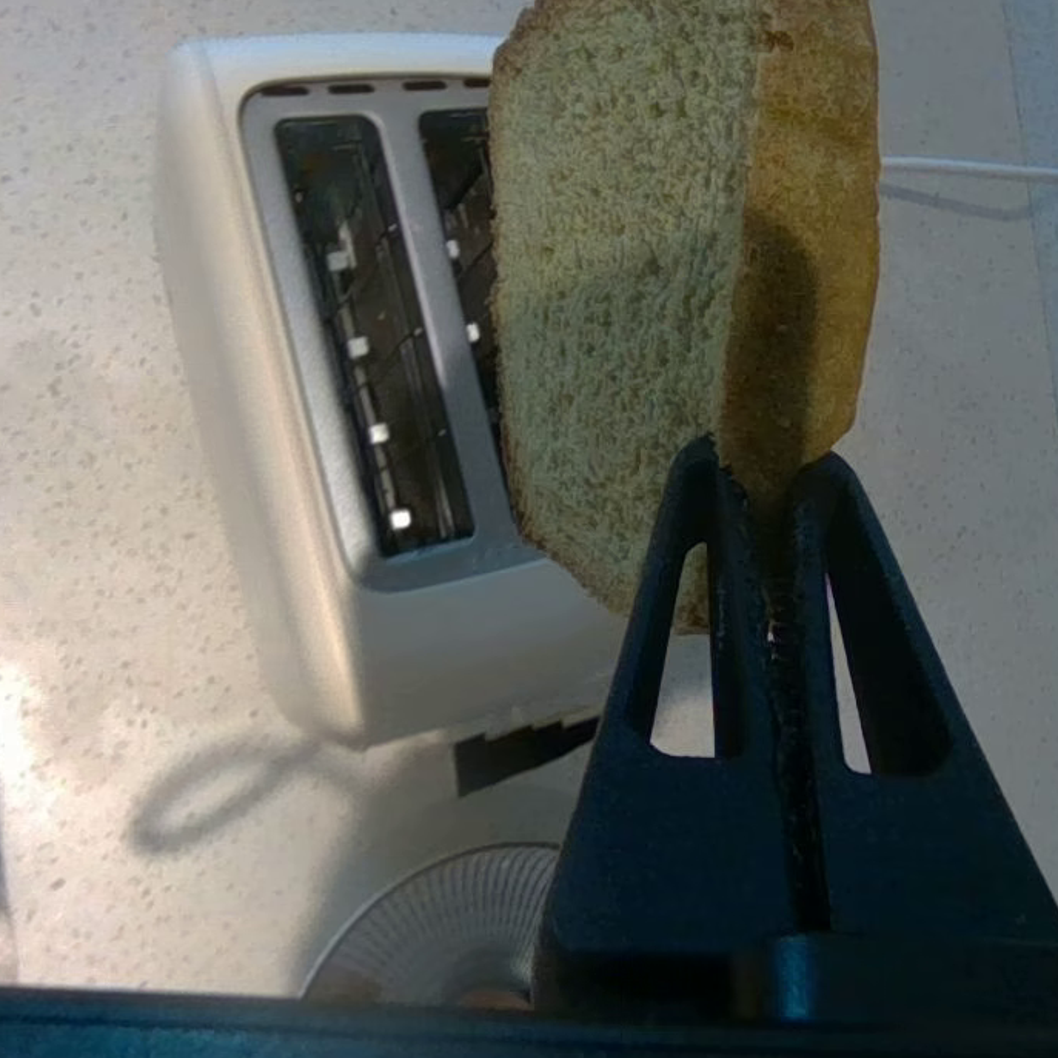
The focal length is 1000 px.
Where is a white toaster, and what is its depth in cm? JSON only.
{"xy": [334, 421], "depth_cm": 27.7}
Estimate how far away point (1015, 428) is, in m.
0.62
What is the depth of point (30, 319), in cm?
38.9
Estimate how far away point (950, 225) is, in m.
0.61
